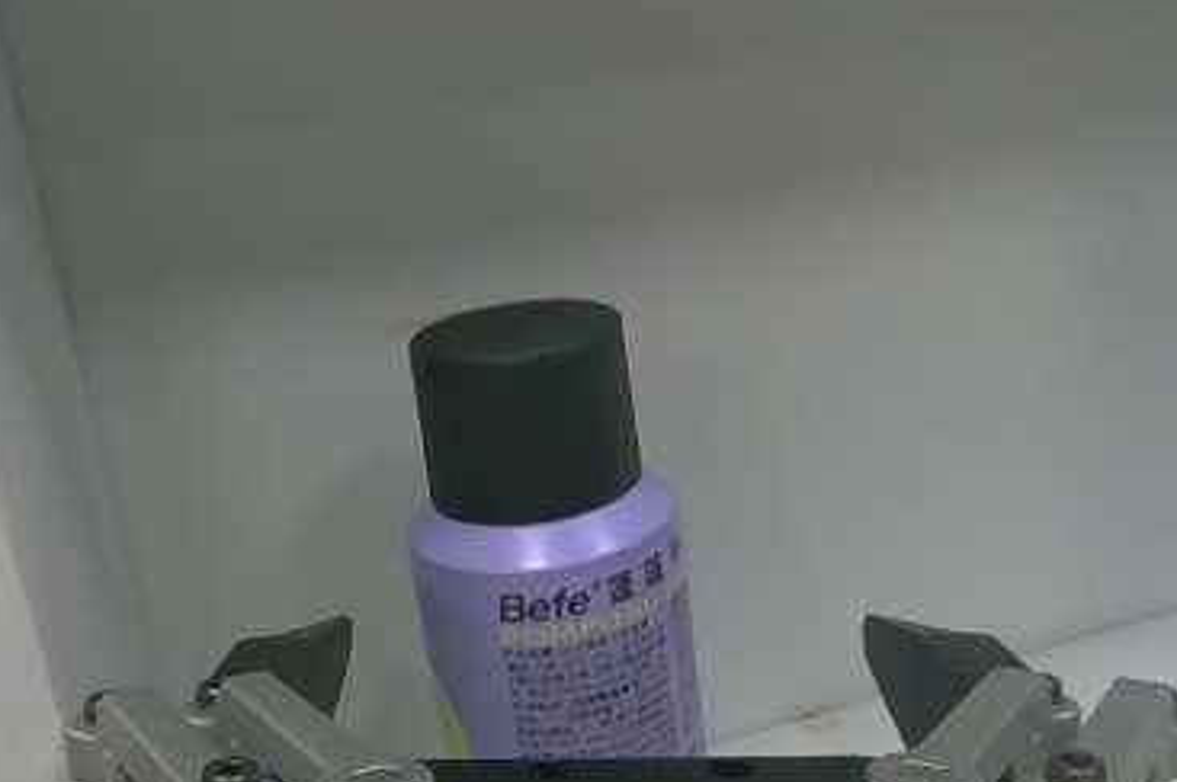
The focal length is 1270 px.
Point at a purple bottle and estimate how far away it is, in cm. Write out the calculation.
Location: (543, 536)
Opposite edges: (411, 554), (675, 519)
Apparent span = √((675 - 411)² + (554 - 519)²) = 266 px
Physical span ≈ 4.2 cm
Distance from the camera = focal length · physical span / apparent span = 1270 · 4.2 / 266 = 20.1 cm
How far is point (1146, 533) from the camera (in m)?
0.315
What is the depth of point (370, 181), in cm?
24.7
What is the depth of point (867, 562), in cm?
29.6
